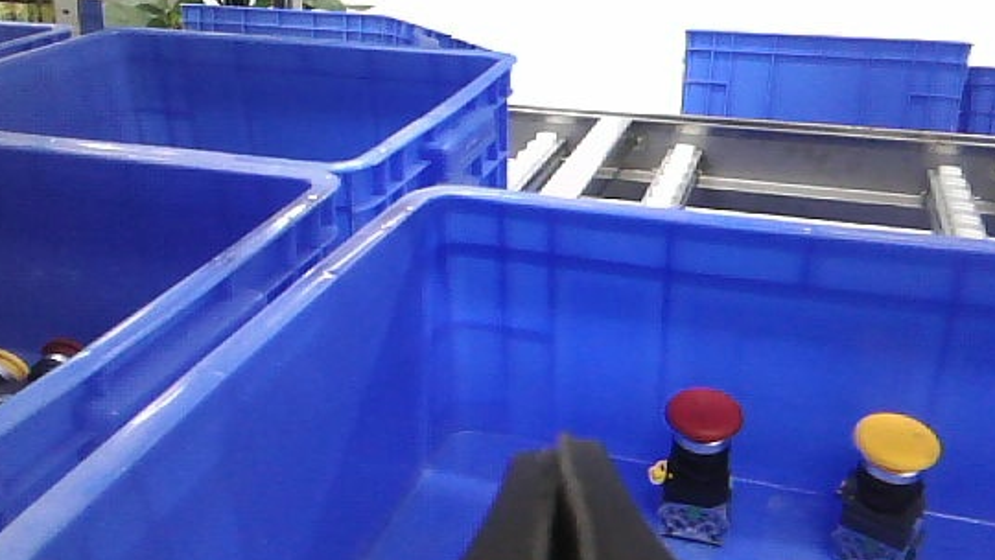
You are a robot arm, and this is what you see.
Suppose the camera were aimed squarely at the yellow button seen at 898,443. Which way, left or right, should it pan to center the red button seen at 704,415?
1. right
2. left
2.
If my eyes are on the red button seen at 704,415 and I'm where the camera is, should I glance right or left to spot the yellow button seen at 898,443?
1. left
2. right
2.
